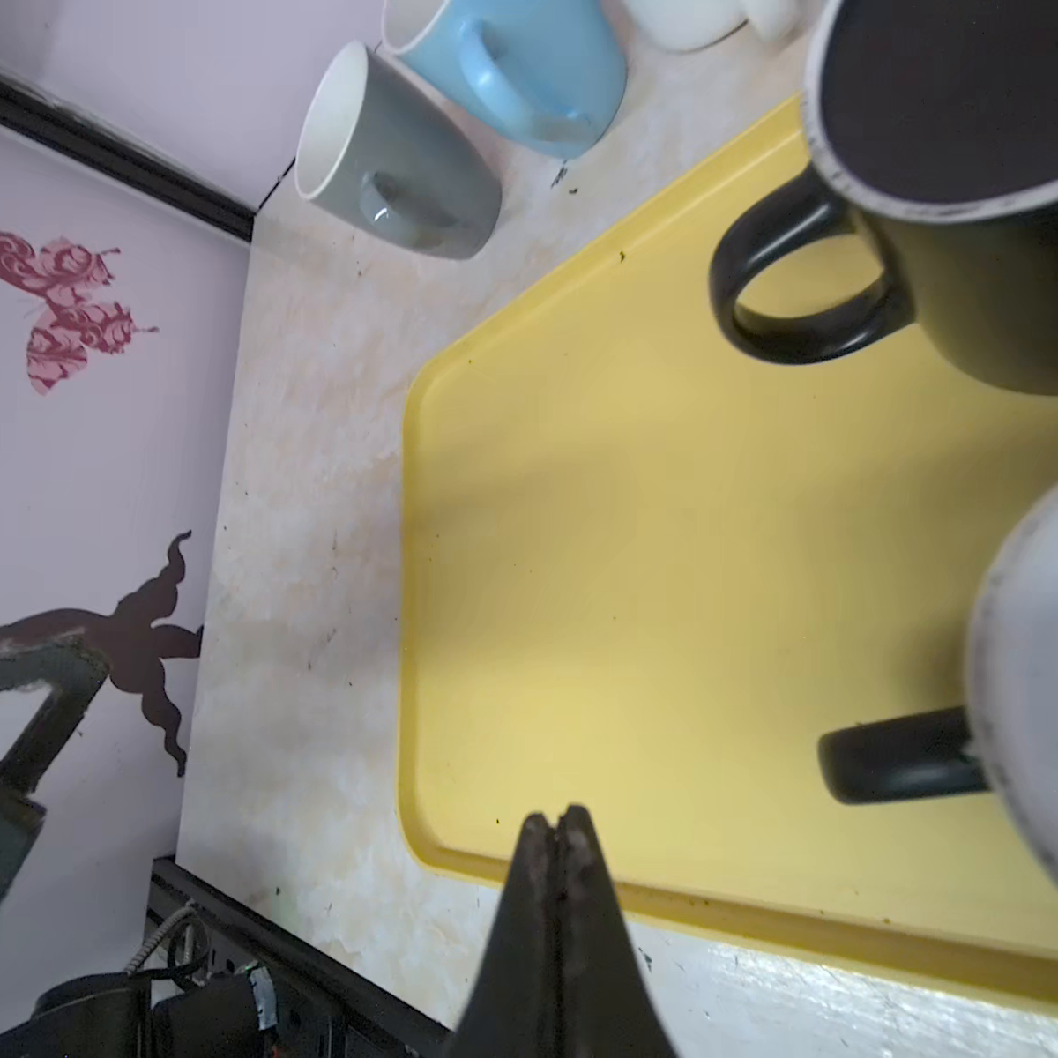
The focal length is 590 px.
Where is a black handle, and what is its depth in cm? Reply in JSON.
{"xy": [901, 758], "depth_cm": 12.7}
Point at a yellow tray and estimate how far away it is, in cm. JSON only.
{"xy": [701, 534], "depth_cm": 23.6}
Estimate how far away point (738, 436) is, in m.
0.232
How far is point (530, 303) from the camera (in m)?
0.328
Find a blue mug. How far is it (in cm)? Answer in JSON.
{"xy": [525, 60], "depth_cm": 26.4}
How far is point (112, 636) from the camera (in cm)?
61.8
